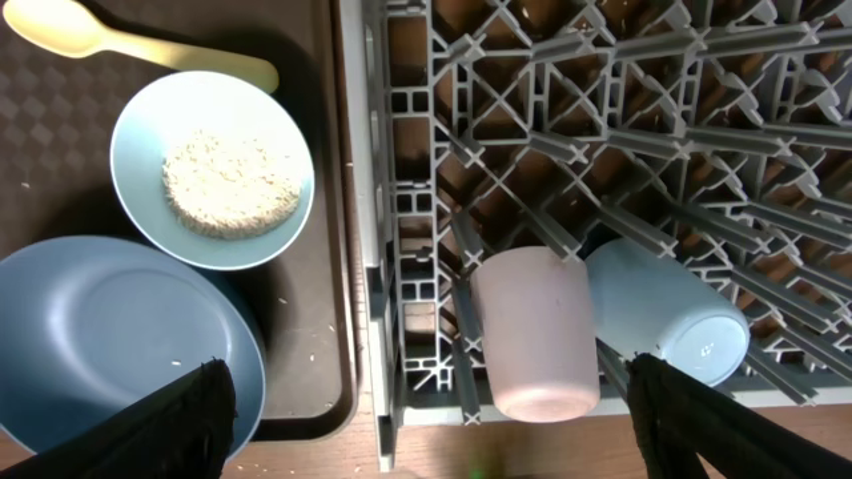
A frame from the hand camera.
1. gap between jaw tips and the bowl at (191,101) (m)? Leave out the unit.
0.246
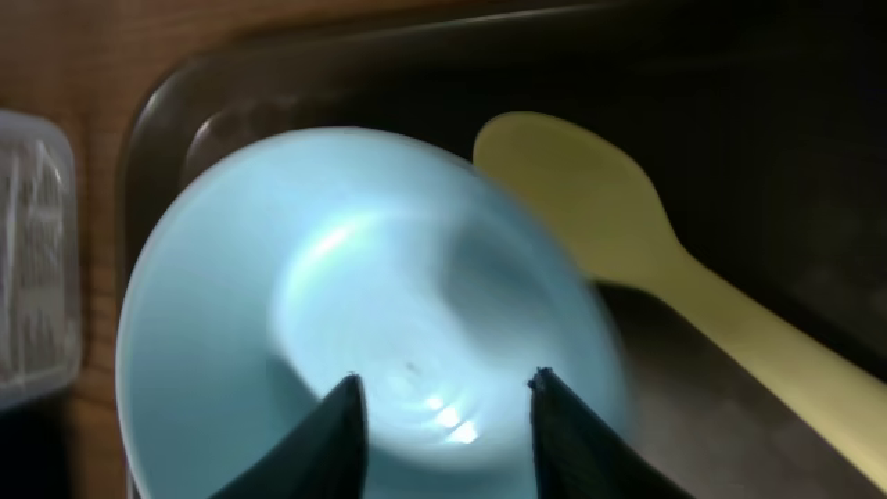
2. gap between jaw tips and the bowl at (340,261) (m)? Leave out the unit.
0.056
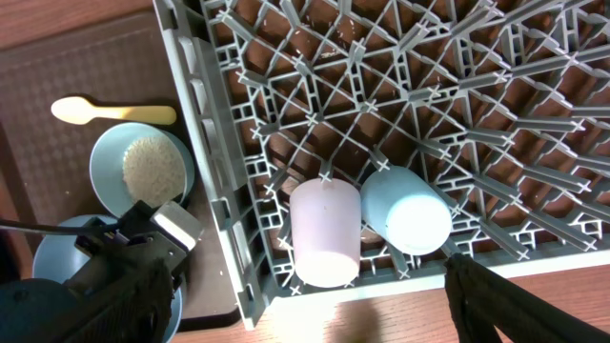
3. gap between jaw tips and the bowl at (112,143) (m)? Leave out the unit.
0.351
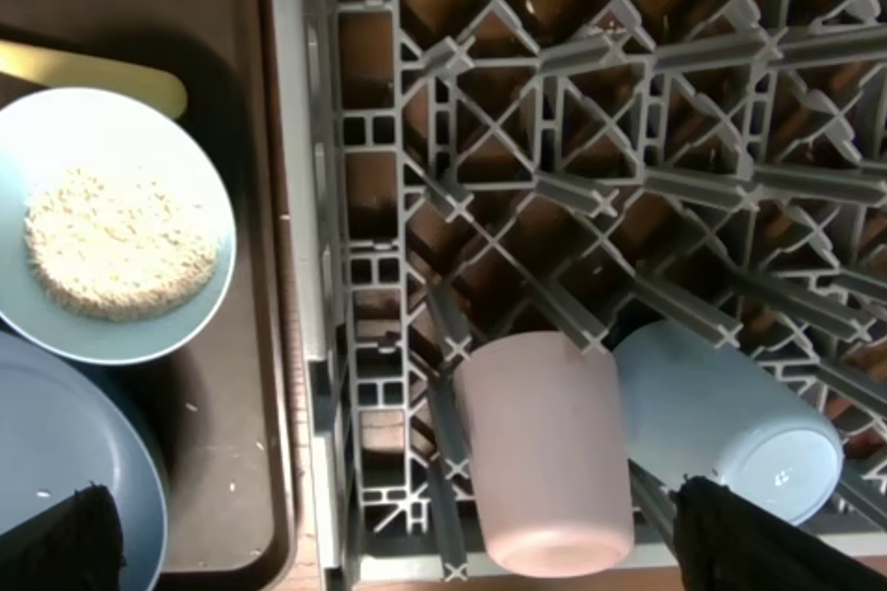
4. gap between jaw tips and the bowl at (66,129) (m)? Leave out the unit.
0.245
